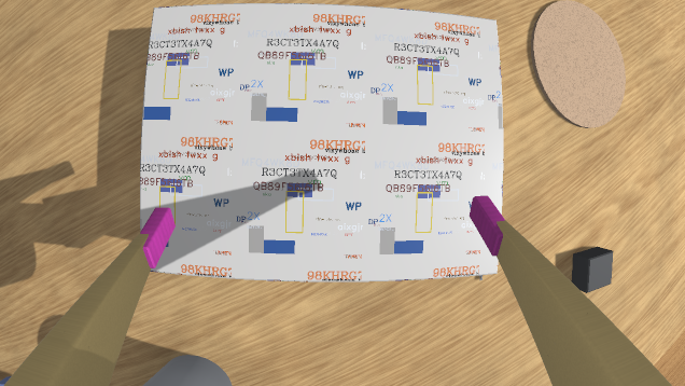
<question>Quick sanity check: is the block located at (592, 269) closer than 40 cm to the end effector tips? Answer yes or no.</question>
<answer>yes</answer>
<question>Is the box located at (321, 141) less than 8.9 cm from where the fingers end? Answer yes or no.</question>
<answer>yes</answer>
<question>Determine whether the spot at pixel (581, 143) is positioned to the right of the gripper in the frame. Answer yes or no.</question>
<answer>yes</answer>
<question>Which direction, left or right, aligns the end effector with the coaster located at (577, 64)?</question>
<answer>right</answer>
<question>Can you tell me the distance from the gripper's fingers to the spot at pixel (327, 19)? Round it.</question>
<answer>10 cm</answer>
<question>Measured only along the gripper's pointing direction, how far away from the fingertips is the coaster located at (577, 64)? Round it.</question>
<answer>13 cm</answer>
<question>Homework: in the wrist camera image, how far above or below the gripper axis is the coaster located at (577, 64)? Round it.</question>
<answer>up 3 cm</answer>
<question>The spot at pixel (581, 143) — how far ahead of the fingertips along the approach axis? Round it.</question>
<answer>11 cm</answer>
